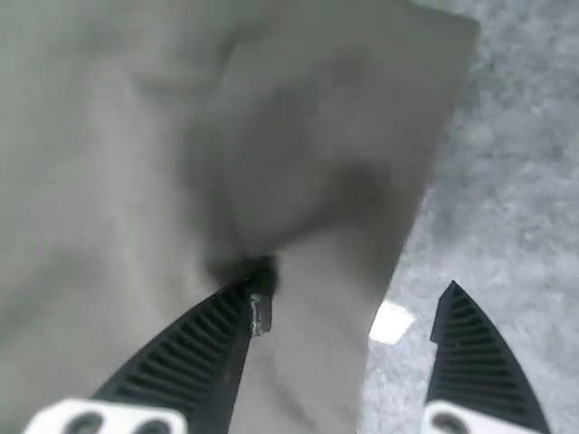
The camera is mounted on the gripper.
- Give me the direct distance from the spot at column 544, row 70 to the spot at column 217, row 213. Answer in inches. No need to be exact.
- 4 inches
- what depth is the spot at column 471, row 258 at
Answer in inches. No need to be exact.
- 5 inches
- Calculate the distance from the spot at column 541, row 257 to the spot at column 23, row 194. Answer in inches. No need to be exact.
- 6 inches
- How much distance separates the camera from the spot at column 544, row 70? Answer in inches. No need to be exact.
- 4 inches
